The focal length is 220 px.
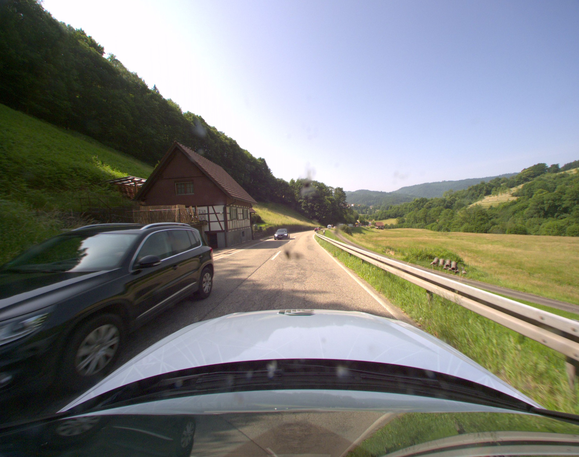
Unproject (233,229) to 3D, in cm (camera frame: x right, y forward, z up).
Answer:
(-527, 1918, -24)

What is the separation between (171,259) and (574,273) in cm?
5855

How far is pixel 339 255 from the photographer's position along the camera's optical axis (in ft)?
35.7

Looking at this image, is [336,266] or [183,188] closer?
[336,266]

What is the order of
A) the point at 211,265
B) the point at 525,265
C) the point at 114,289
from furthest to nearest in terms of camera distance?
the point at 525,265, the point at 211,265, the point at 114,289

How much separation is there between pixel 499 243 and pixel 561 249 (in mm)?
18335

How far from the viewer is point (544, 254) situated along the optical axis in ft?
164

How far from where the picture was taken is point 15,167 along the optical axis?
12.9m

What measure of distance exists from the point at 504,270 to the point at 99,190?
5953 cm

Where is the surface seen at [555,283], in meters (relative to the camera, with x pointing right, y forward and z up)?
(39.63, 32.72, -8.44)

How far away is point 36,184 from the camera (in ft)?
44.0

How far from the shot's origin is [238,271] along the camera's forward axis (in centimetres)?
762

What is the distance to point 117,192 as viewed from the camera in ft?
58.3

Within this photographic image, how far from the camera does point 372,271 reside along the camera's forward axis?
6.37 meters

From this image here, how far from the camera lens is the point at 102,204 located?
1584cm

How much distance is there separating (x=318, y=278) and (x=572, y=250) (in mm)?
86834

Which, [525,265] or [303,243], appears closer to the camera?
[303,243]

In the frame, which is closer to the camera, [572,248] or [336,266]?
[336,266]

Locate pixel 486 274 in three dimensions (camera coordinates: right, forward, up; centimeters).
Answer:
(3174, 3563, -771)

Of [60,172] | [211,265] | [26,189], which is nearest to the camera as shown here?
[211,265]

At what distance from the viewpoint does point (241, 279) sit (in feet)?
21.4

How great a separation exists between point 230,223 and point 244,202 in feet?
15.8

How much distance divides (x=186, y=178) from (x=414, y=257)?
4160 cm
